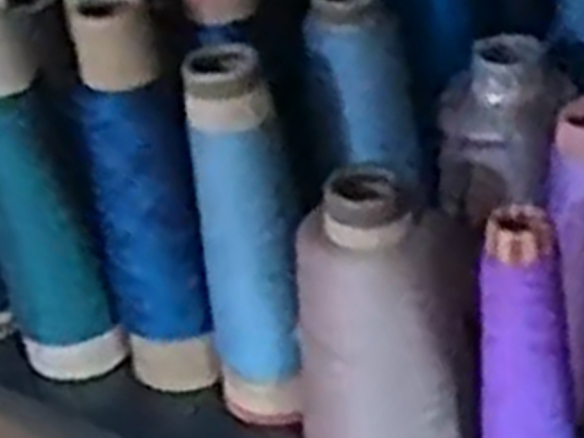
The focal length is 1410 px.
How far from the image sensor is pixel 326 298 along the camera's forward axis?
0.665 m

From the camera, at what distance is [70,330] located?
0.848 metres

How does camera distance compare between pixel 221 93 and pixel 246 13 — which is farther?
pixel 246 13

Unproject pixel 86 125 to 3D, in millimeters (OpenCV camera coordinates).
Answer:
(-105, -48, 740)

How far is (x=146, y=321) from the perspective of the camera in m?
0.793

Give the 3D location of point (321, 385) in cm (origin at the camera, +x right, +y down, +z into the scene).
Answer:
(1.5, 8.4, 71.1)

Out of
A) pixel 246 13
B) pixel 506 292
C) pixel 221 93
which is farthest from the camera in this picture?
pixel 246 13

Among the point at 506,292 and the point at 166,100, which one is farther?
the point at 166,100

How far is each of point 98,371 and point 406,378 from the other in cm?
22.0

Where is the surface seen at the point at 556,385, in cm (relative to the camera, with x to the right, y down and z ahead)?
(12.3, 7.7, 64.7)

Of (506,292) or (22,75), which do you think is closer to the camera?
(506,292)

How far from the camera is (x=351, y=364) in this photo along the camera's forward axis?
0.687m

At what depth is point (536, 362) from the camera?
638mm

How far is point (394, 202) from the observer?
0.648m

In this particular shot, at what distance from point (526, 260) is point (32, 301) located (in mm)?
348

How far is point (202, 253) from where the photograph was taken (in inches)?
30.25

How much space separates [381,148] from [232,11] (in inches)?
4.22

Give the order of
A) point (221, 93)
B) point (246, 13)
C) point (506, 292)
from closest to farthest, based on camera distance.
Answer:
point (506, 292)
point (221, 93)
point (246, 13)

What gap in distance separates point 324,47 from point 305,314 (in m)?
0.150

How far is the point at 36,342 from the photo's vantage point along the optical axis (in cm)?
84.9

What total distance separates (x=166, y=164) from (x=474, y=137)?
164 millimetres

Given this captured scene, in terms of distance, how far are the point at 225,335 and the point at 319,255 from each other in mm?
136

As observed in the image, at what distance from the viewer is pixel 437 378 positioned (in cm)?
68.4
